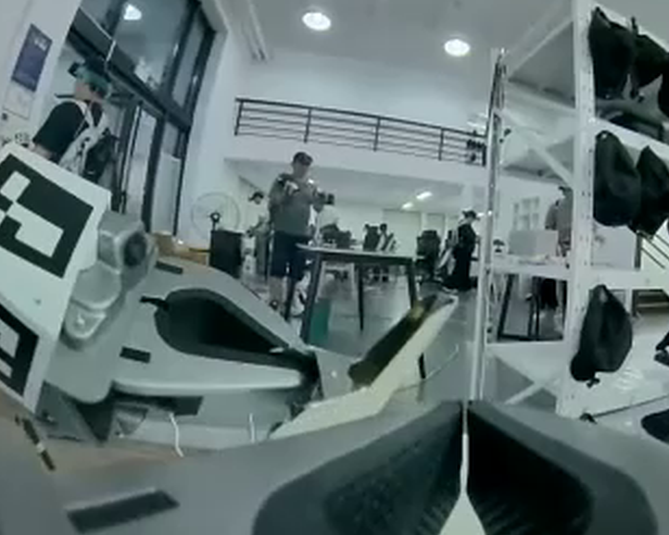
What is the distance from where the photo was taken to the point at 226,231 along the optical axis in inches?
229.23

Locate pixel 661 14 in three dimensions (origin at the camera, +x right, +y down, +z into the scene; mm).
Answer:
(2094, -1824, 1093)

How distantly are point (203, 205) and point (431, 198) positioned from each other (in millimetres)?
4096

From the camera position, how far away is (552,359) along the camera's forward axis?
1.02m

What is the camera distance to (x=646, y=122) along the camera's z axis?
760mm

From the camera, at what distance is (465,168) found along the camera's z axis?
19.468 feet

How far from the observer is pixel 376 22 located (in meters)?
4.83

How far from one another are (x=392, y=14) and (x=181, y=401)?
6.05 metres

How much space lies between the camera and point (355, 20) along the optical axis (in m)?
4.93

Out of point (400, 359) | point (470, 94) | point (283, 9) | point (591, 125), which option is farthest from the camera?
point (470, 94)

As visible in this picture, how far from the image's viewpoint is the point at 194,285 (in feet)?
0.67

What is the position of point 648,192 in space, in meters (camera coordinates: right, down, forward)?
(0.782, -0.186, 0.559)

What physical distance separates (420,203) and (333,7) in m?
3.88

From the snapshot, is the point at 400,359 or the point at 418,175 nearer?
the point at 400,359

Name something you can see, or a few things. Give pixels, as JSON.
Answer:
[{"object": "strip", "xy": [394, 336]}]

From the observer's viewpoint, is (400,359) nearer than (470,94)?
Yes

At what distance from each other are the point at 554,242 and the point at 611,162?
2076 mm

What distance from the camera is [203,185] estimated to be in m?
5.92
